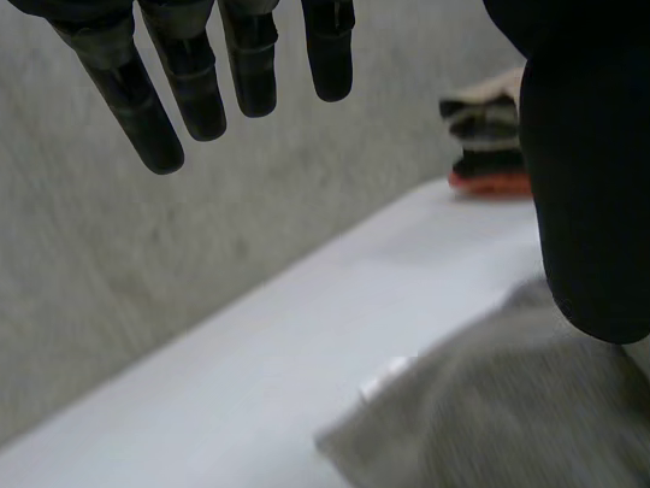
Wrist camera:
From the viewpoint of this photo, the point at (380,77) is 37.8 in away.
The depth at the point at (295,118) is 33.3 in.
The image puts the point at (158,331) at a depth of 27.7 in.
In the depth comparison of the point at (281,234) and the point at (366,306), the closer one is the point at (366,306).
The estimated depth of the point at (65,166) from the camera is 25.3 in.
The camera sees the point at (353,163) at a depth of 36.0 in.
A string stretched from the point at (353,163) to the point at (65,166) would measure 19.2 in.
